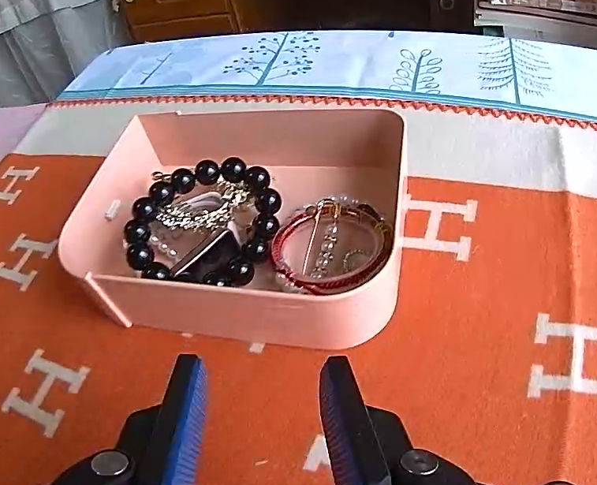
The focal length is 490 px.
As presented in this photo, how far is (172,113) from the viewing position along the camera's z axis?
298 millimetres

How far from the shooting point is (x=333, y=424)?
0.10m

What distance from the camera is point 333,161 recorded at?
30.3cm

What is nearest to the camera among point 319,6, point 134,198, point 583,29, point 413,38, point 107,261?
point 107,261

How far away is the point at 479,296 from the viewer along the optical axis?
0.23 m

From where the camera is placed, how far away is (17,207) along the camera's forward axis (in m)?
0.35

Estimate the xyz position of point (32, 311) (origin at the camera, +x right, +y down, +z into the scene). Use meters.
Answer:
(-0.171, 0.044, 0.276)

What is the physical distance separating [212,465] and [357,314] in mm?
95

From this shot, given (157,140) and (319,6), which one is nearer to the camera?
(157,140)

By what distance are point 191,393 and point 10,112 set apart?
868 millimetres

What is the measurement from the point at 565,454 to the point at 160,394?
0.19m

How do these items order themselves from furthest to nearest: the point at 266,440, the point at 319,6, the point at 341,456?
the point at 319,6
the point at 266,440
the point at 341,456

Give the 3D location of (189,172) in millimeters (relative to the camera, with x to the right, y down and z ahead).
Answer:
(-63, -41, 275)

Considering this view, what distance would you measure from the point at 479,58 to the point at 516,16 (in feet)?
1.44

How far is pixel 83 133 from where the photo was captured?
39.8 cm

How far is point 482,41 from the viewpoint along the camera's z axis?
38.9cm

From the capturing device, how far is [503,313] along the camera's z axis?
0.22m

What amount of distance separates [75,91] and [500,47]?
428mm

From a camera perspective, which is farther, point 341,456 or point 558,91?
point 558,91

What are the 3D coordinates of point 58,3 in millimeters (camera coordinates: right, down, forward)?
(-658, -680, 1116)

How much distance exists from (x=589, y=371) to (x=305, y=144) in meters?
0.21

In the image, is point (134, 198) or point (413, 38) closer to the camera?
point (134, 198)

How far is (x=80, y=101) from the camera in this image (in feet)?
1.44
